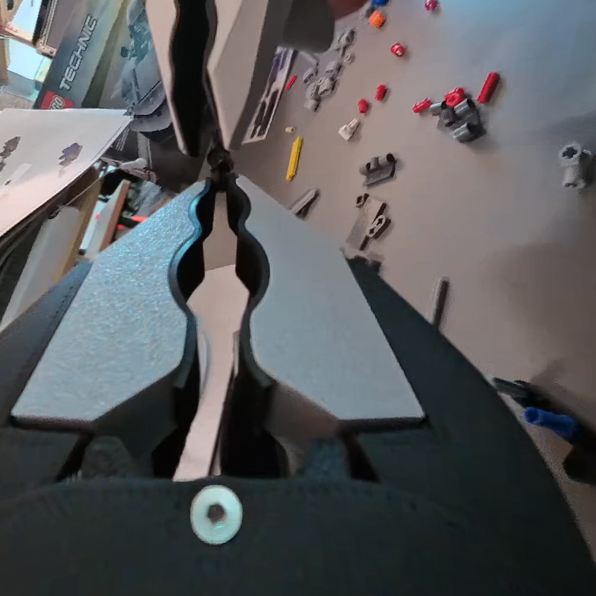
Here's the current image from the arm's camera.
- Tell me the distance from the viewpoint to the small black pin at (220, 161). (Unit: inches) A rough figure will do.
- 5 inches.
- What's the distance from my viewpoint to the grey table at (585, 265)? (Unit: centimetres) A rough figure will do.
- 17 centimetres.
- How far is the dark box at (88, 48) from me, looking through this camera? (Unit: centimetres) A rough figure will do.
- 51 centimetres.
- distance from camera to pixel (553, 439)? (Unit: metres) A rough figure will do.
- 0.17 metres.
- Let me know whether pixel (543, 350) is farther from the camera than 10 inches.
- No.
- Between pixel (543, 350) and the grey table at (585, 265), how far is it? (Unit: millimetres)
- 34 millimetres.
